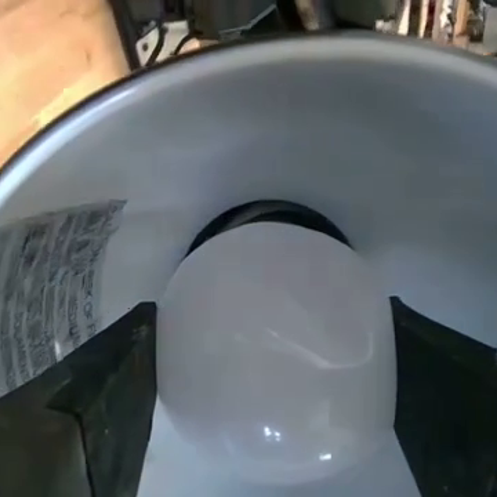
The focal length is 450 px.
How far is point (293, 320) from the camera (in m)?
0.093
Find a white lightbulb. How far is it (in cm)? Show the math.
Position in the image: (275, 344)
Edge pixels: (160, 352), (394, 352)
Apparent size = 394 - 160 = 234 px
Physical size: about 4.8 cm
Depth = focal length * physical size / apparent size = 450 * 4.8 / 234 = 9.2 cm
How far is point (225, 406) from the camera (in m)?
0.092
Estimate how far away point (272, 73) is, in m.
0.088
